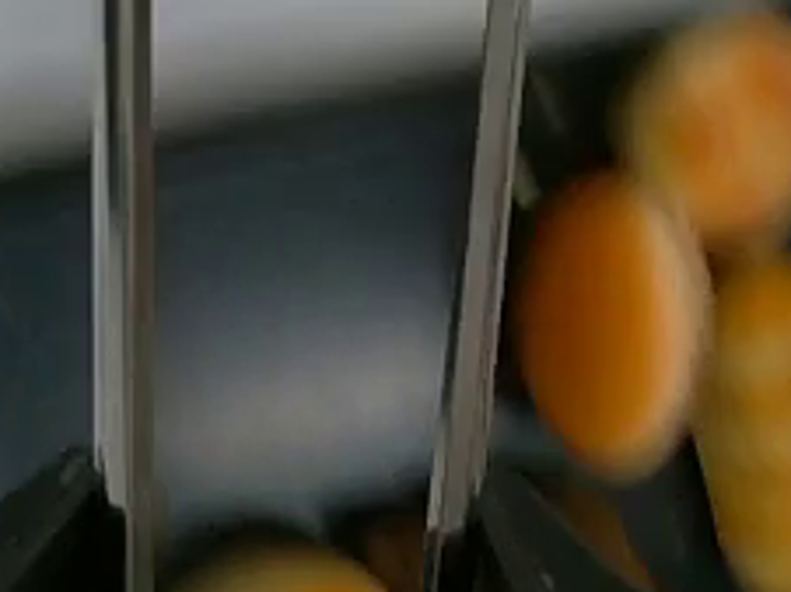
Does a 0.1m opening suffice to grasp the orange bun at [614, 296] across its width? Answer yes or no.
yes
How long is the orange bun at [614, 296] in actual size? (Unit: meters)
0.080m
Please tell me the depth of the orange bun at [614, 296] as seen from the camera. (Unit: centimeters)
37.9cm
